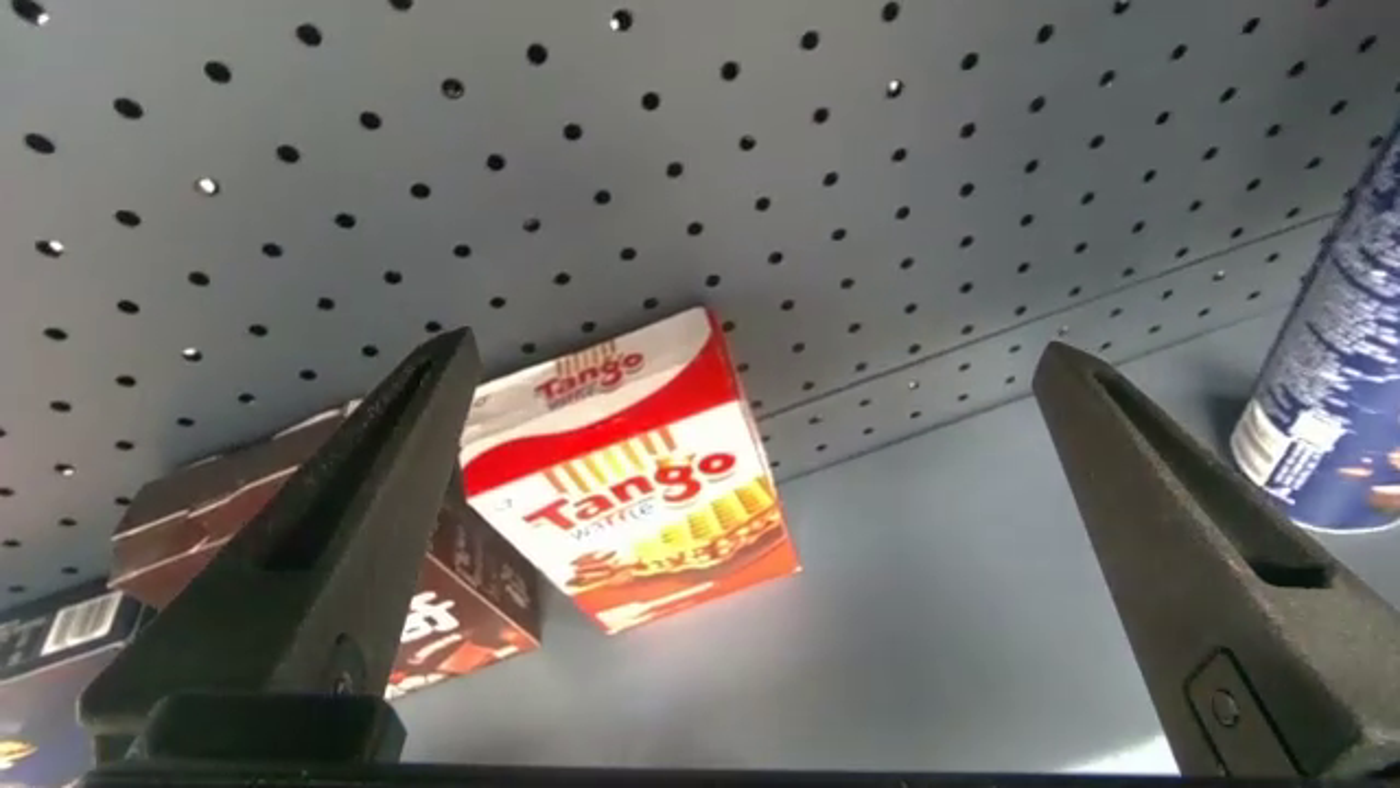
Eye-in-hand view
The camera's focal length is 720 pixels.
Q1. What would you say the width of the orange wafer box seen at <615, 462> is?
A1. I'd put it at 0.098 m.

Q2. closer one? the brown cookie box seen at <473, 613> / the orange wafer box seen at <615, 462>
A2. I'd say the orange wafer box.

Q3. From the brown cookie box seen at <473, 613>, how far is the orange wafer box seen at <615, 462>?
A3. It comes to 0.121 m.

